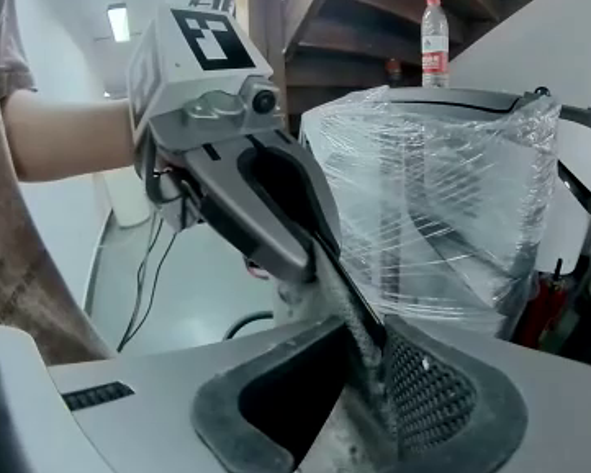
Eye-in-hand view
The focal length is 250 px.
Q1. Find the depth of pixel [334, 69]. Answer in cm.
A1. 113.1 centimetres.

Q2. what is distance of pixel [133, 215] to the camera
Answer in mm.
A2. 2902 millimetres.

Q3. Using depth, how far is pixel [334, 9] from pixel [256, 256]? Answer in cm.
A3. 110.4 centimetres.

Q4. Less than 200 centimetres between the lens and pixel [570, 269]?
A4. Yes.

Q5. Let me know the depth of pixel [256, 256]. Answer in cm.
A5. 14.9 centimetres.

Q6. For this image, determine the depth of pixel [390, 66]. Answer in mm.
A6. 1016 millimetres.

